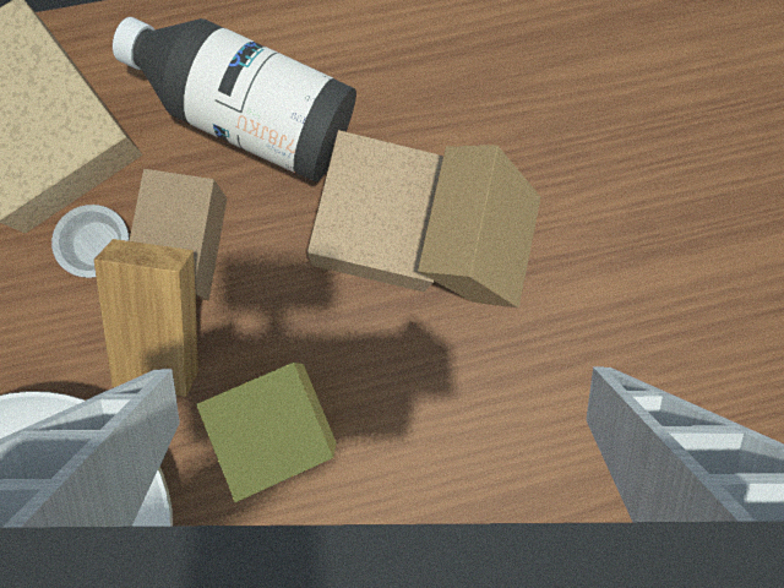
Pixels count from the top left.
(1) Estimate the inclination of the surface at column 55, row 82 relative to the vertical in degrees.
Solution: 90
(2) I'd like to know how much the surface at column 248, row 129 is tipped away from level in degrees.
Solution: 55
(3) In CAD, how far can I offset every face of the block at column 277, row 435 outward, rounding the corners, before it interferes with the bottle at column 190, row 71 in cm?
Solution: 12.3
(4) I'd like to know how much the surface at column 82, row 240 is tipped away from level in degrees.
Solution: 0
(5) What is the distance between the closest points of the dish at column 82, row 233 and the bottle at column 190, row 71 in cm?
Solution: 7.7
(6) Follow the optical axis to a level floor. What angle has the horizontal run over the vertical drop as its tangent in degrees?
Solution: 9
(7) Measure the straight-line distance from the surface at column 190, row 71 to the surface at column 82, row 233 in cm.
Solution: 13.9
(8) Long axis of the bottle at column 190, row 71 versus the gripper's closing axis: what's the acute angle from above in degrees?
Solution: 25
